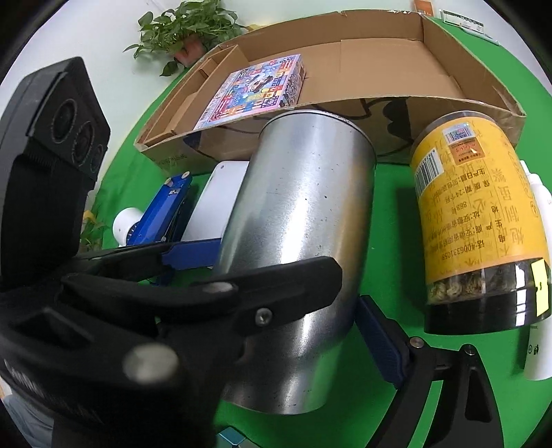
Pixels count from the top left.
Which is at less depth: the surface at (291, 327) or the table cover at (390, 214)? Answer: The closer one is the surface at (291, 327).
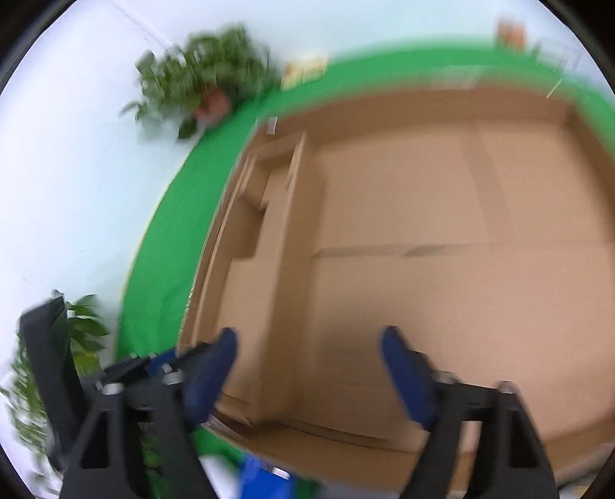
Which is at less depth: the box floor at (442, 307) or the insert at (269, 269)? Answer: The closer one is the box floor.
